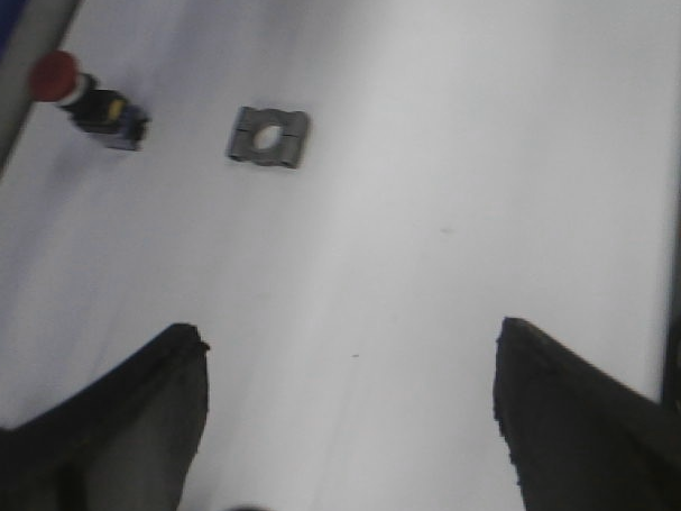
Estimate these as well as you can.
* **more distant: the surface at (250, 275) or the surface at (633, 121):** the surface at (250, 275)
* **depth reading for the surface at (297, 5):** 41.2 cm
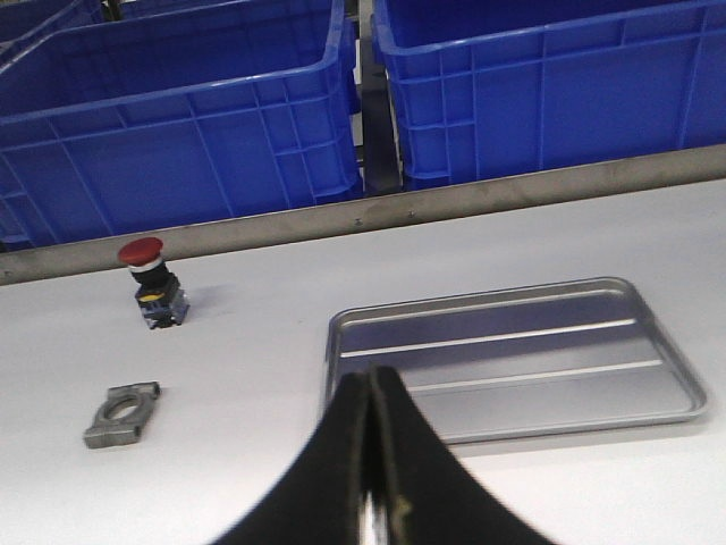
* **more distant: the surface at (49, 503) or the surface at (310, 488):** the surface at (49, 503)
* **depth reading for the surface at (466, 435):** 34.4 cm
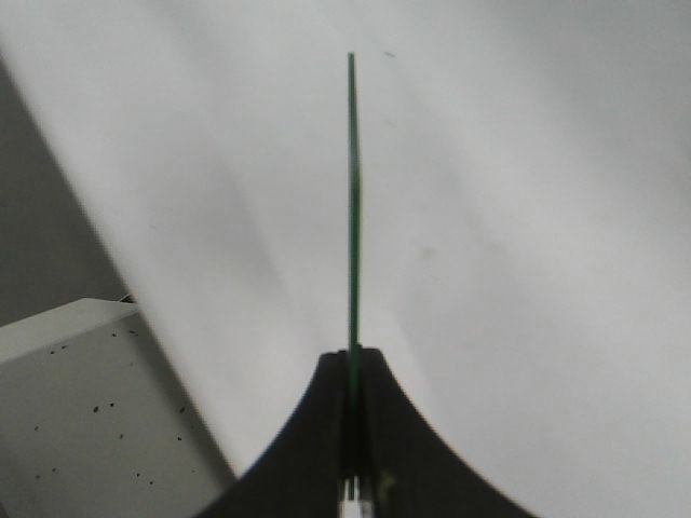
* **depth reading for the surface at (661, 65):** 21.6 cm
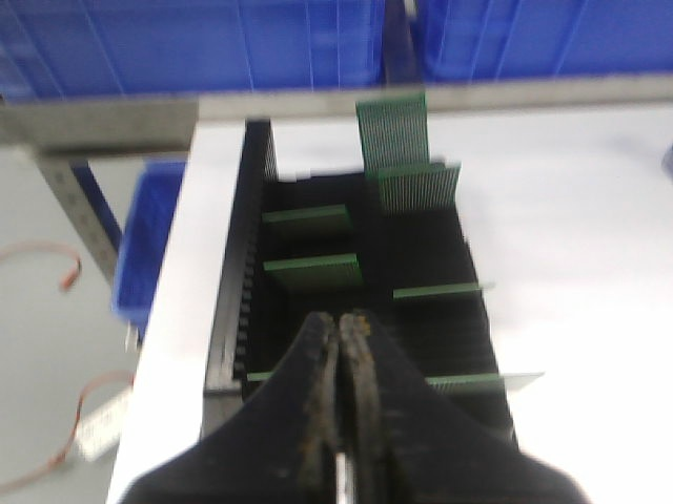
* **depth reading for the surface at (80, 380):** 113.4 cm
